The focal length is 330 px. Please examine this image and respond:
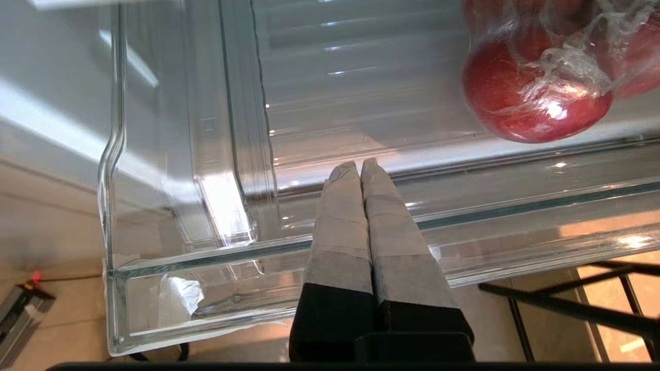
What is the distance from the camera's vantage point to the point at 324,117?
0.254m

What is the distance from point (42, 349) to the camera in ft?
3.192

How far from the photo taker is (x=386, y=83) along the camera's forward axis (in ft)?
0.834

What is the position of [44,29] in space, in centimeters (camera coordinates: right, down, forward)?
(-12.0, -6.5, 13.7)

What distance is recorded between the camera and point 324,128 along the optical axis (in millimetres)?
254

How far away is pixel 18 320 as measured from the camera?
3.155 ft

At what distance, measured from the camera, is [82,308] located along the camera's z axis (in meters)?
0.998

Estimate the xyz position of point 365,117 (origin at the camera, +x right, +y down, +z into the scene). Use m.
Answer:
(0.026, -0.052, 0.255)

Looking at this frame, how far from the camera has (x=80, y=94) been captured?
6.32 inches

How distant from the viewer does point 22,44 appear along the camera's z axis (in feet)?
0.428

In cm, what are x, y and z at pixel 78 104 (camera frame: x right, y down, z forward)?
(-12.4, -3.9, 16.1)

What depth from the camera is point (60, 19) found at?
143 millimetres
